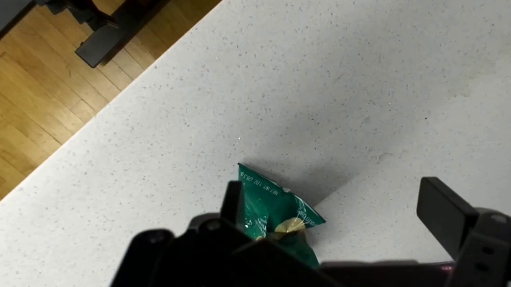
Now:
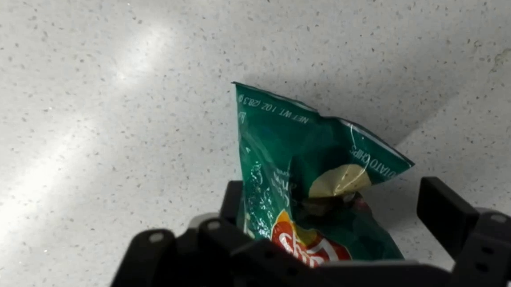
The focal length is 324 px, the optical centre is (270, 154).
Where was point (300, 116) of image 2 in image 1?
[273, 190]
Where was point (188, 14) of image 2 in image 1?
[216, 123]
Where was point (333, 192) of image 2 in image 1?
[286, 230]
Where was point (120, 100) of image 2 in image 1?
[170, 167]
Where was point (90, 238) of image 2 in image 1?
hidden
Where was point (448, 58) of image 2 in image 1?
[354, 155]
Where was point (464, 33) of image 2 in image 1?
[364, 143]
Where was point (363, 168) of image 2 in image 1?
[302, 220]
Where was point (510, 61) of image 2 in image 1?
[387, 159]
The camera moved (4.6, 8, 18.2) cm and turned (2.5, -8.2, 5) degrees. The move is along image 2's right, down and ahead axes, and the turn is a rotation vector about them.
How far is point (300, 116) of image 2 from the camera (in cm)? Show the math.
Match in image 1: (273, 190)
Lens distortion: small
With the camera's turn undone = (273, 190) rotated by (-2.5, 8.2, -5) degrees = (324, 202)
Shift in y = 202 - 116 = 86 px
Pixels from centre = 202 - 154 = 48 px
Depth = (focal length * move down - pixels from centre * move ahead) / shift = (324 * 8 - 48 * 18.2) / 86 = (2592 - 873.6) / 86 = 1718.4 / 86 = 20.0 cm
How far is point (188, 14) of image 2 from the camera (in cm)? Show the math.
Match in image 1: (216, 123)
Lens distortion: small
With the camera's turn undone = (216, 123) rotated by (-2.5, 8.2, -5) degrees = (261, 140)
Shift in y = 140 - 14 = 126 px
Pixels from centre = 140 - 154 = -14 px
Depth = (focal length * move down - pixels from centre * move ahead) / shift = (324 * 8 - (-14) * 18.2) / 126 = (2592 - (-254.8)) / 126 = 2846.8 / 126 = 22.6 cm
